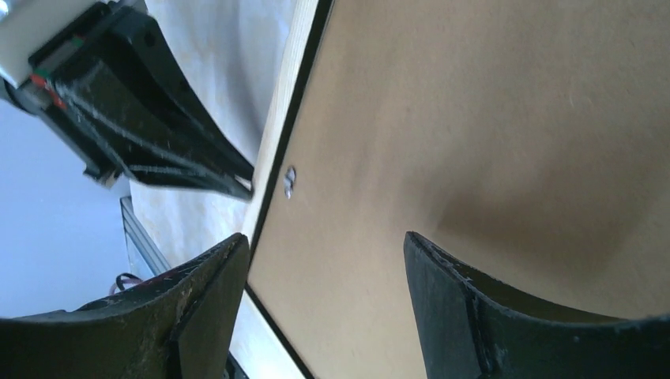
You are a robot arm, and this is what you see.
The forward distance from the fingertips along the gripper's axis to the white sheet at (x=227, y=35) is 7 in.
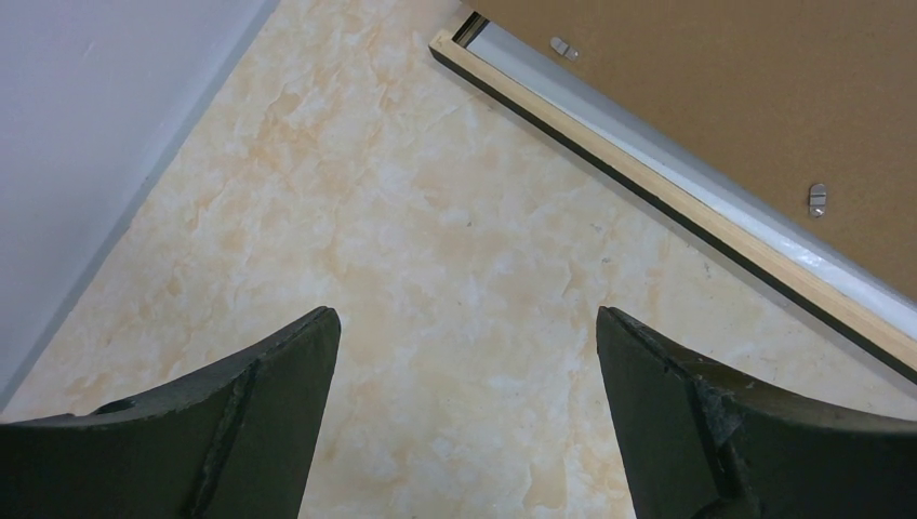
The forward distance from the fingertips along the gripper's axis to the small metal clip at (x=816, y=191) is 5 in.
